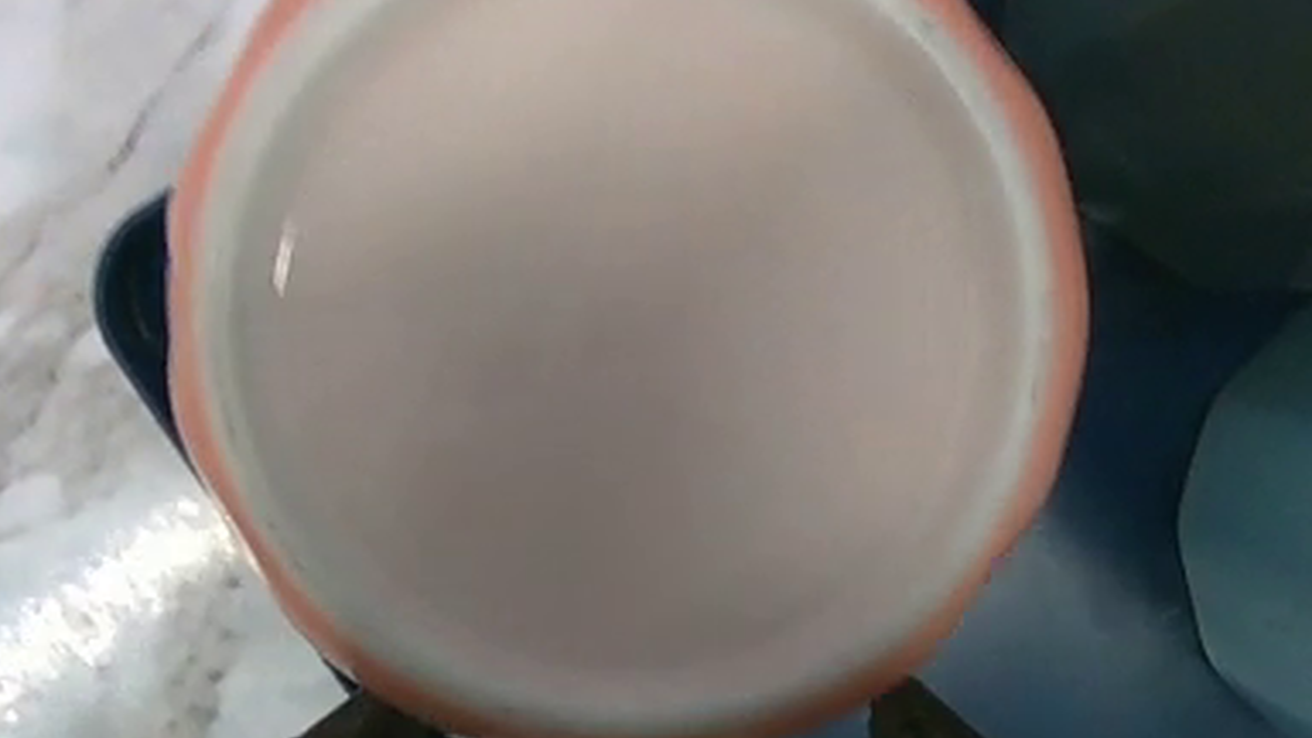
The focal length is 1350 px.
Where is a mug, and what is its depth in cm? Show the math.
Position in the image: (626, 298)
Opposite edges: (261, 568), (991, 38)
Span in the image = sqrt((991 - 261)**2 + (568 - 38)**2) = 902 px
Actual span ~ 7.6 cm
Depth = focal length * actual span / span in the image = 1350 * 7.6 / 902 = 11.4 cm
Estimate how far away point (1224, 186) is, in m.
0.161
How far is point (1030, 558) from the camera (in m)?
0.213
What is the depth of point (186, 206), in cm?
10.9
